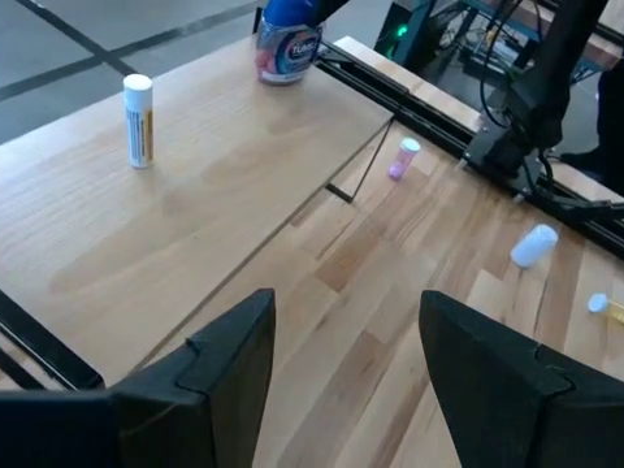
(1) Find the depth of pixel (274, 85).
Solution: 0.450 m
(2) What's the 3D distance pixel (143, 128) to pixel (421, 447)?
Solution: 0.376 m
(3) Tell me how far it is between pixel (519, 289) and pixel (11, 46).
Solution: 2.230 m
(4) how far away is pixel (421, 447) from the camera in this shot
Solution: 0.402 m
(5) What depth does the camera see pixel (572, 259) at?
Solution: 0.637 m
(6) Tell me which of pixel (112, 131) and pixel (519, 289) sits nearer to the lens.
Solution: Pixel (112, 131)
(7) Please report the distance between the lens and pixel (143, 128).
Solution: 0.305 m
